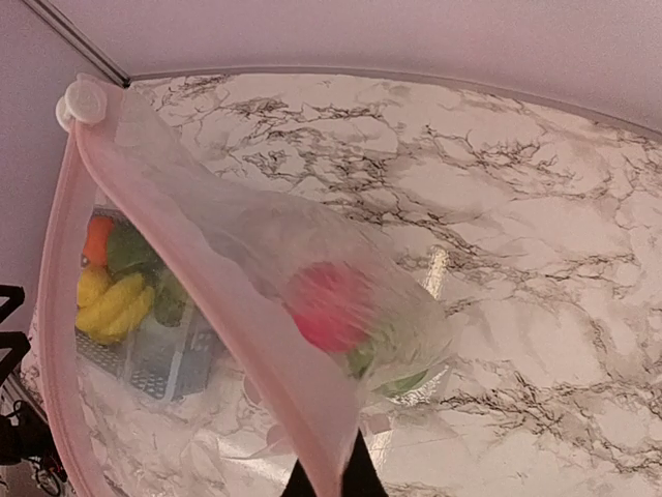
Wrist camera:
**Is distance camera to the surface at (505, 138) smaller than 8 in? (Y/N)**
N.

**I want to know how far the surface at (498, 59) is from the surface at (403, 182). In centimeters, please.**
Roughly 21.0 cm.

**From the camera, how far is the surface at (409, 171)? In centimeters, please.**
That's 41.2 cm.

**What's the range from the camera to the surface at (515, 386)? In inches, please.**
About 12.2 in from the camera.

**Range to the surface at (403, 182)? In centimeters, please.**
Looks like 41.0 cm.

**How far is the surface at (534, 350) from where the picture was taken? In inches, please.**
It's about 12.4 in away.

